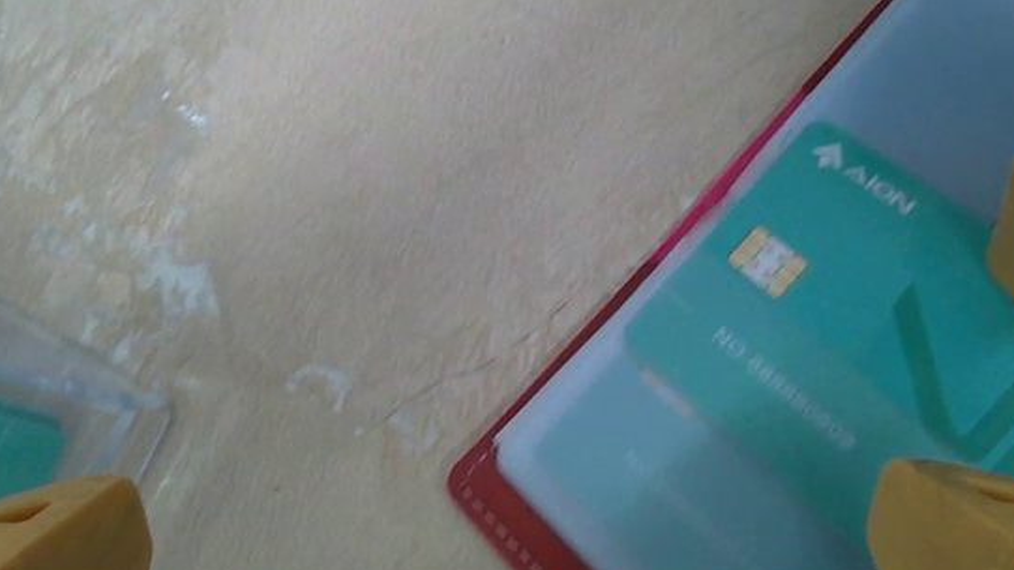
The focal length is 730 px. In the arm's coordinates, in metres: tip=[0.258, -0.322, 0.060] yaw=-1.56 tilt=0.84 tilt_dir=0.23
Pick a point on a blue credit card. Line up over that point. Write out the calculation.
Blue credit card: at (836, 329)
Where the gripper would land: (547, 499)
Error right in the image: about 0.050 m
Error up in the image: about 0.027 m
Image right, in the arm's axes = (cos(yaw), sin(yaw)) = (cos(-1.56), sin(-1.56)) = (0.011, -1.000)
Image up, in the arm's axes = (-sin(yaw), cos(yaw)) = (1.000, 0.011)
Move = error right * image right + error up * image up = 0.050 * (0.011, -1.000) + 0.027 * (1.000, 0.011) = (0.028, -0.050) m
New position = tip + move = (0.258, -0.322) + (0.028, -0.050) = (0.286, -0.372) m
Distance to move = sqrt(0.028^2 + (-0.050)^2) = 0.057 m
Lined up before the move (within 0.02 m)? 0.057 >= 0.02, so no
